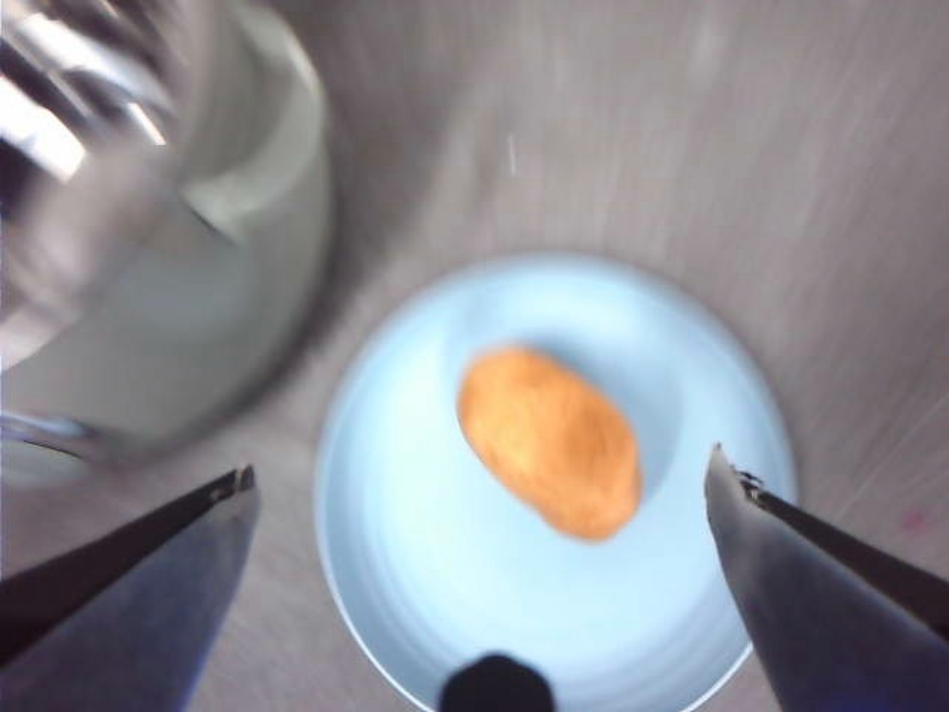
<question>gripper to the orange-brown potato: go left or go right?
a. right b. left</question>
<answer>a. right</answer>
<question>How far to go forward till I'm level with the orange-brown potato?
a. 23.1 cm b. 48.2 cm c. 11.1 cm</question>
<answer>c. 11.1 cm</answer>
